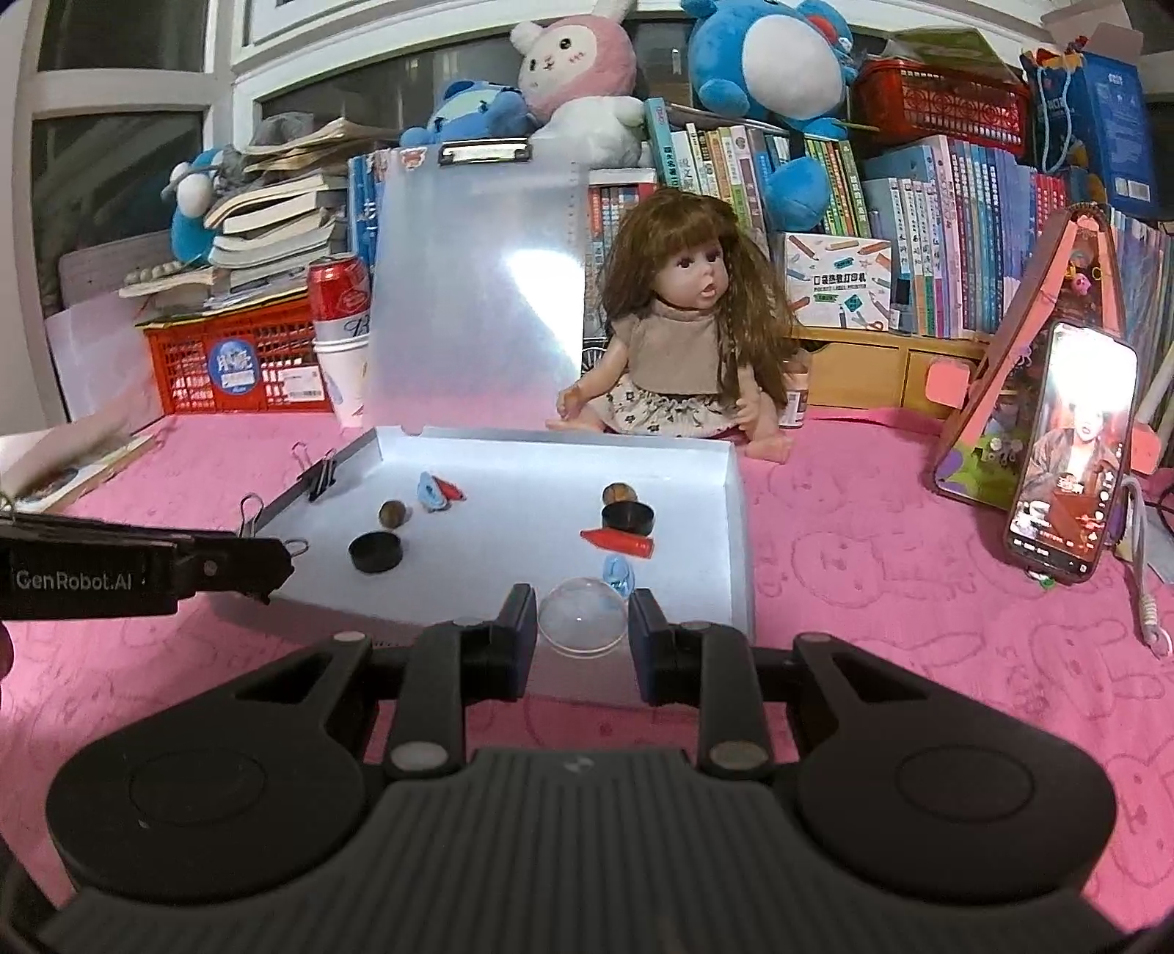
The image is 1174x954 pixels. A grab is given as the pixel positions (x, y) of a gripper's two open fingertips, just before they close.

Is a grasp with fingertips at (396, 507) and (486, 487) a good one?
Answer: Yes

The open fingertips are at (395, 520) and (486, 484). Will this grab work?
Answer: No

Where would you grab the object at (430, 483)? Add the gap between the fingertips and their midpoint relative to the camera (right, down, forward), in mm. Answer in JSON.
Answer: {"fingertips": [[407, 507], [479, 495]], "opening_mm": 55, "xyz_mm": [-101, 24, 393]}

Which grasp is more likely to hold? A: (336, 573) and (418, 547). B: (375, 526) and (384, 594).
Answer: A

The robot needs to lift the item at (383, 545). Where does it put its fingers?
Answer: [[335, 569], [418, 547]]

